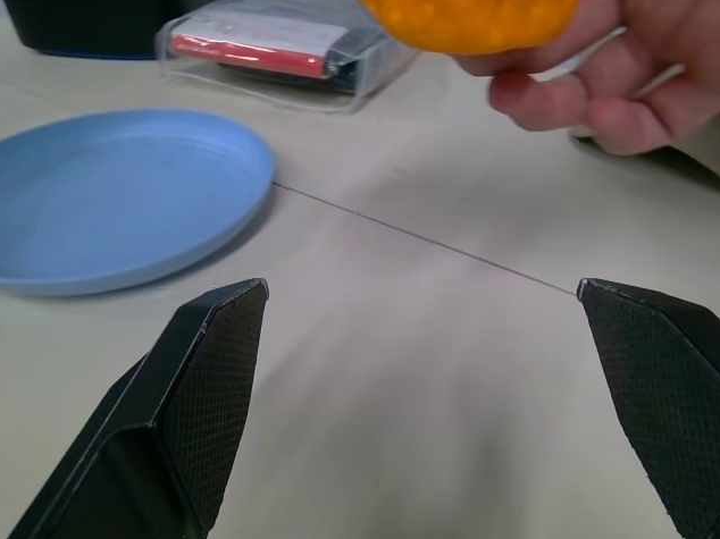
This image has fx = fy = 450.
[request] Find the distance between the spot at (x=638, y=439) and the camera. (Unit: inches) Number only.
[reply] 3.2
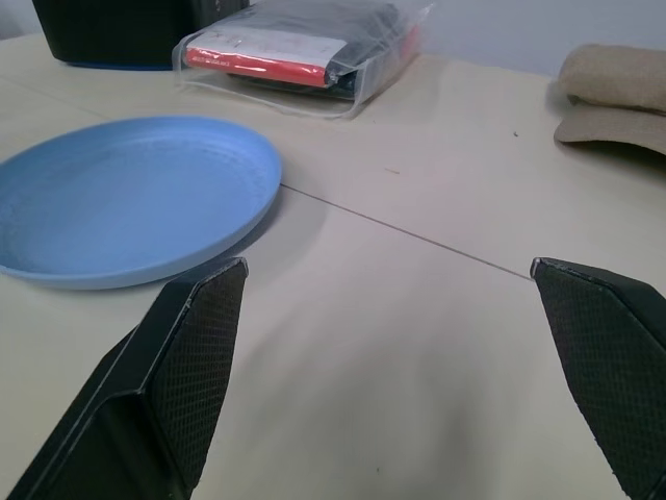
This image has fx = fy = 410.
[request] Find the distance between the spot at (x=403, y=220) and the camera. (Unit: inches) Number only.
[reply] 11.0
